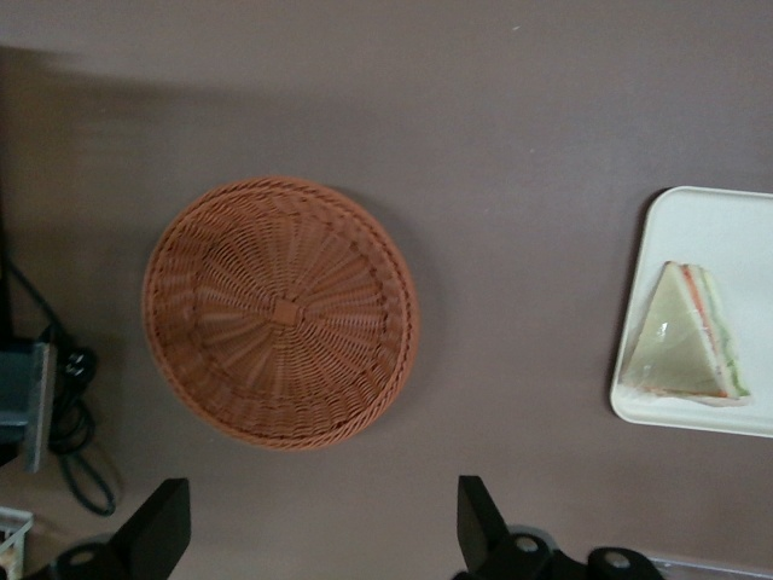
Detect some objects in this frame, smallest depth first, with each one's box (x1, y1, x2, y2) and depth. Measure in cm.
- white rectangular tray: [611, 186, 773, 437], 49.2 cm
- brown wicker basket: [144, 176, 419, 450], 52.3 cm

